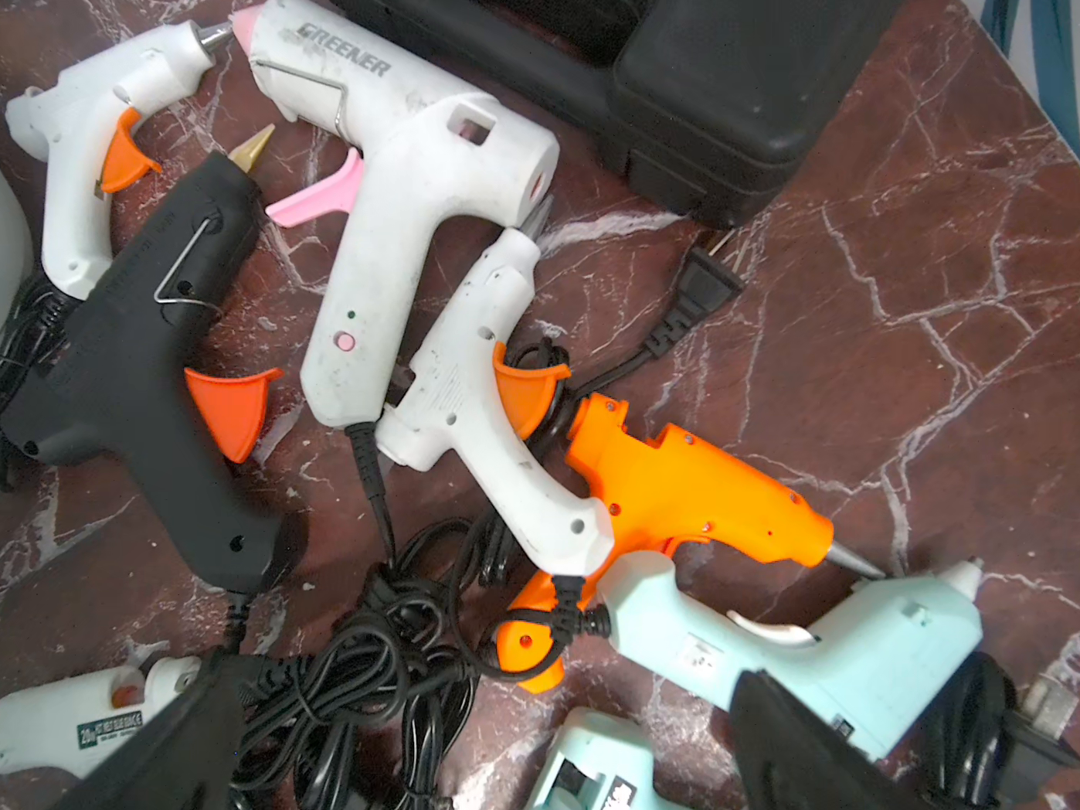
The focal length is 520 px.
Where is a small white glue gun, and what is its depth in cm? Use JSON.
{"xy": [73, 123], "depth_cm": 24.9}
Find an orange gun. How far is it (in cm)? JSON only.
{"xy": [681, 493], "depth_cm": 20.1}
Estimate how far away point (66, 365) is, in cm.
22.2
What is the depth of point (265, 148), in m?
0.263
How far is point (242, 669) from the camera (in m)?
0.194
